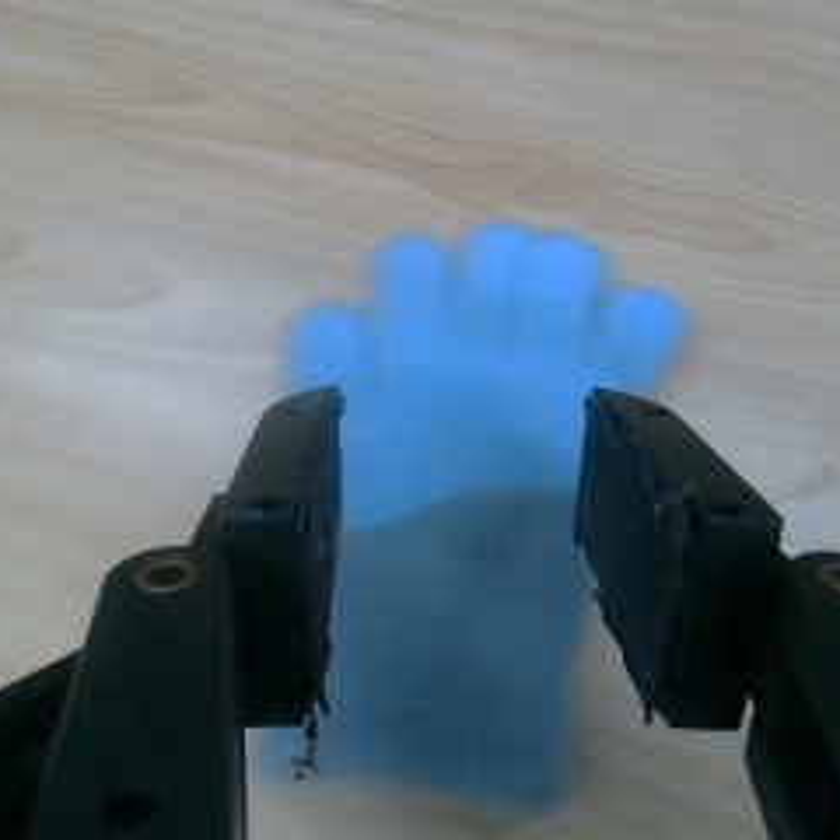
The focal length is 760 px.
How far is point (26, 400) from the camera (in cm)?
18.4
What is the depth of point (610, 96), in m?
0.215
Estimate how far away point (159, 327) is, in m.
0.191
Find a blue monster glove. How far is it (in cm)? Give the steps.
Location: (495, 330)
Endpoints: (370, 777), (513, 225)
Apparent span = √((513 - 370)² + (777 - 225)²) = 570 px
Real span ≈ 13.0 cm
Distance = focal length × real span / apparent span = 760 × 13.0 / 570 = 17.3 cm
